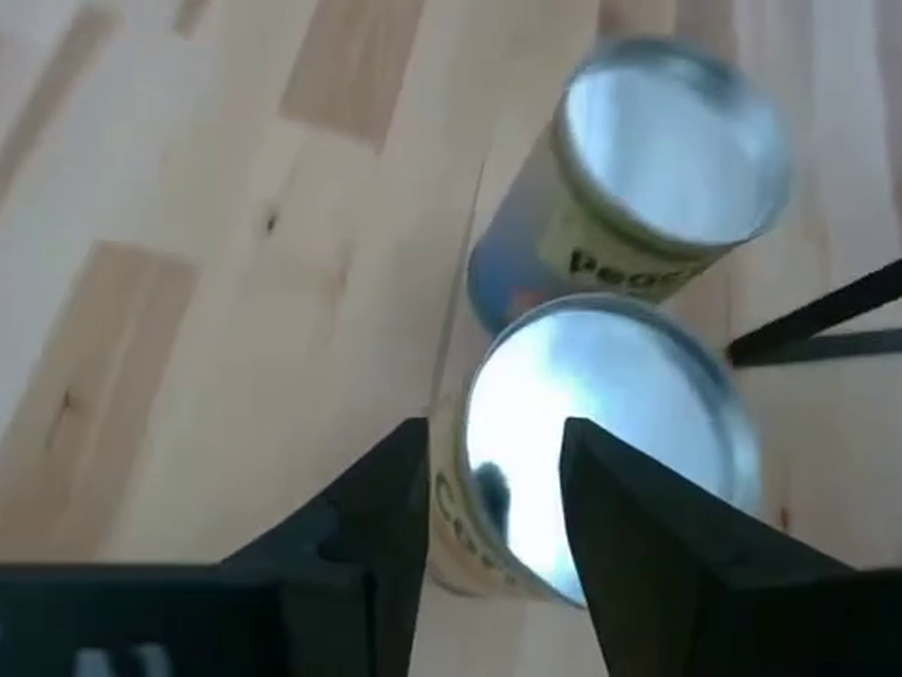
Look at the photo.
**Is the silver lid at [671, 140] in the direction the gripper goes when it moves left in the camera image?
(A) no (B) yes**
(A) no

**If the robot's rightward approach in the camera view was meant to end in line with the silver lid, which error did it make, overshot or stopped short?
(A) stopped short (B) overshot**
(A) stopped short

